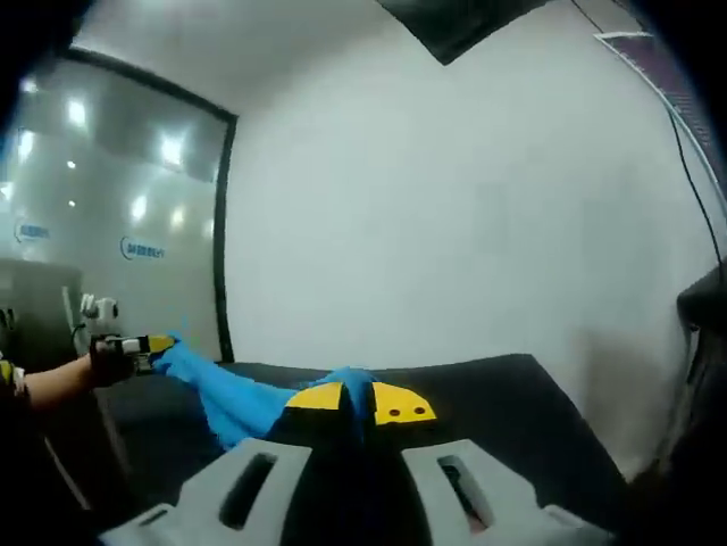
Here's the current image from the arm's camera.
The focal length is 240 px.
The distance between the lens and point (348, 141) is 83.4 centimeters.
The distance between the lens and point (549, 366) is 48.0 centimeters.
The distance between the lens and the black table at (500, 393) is 32.9 centimeters.
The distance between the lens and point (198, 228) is 105.9 centimeters.
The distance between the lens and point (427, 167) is 68.8 centimeters.
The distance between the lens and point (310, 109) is 94.9 centimeters.
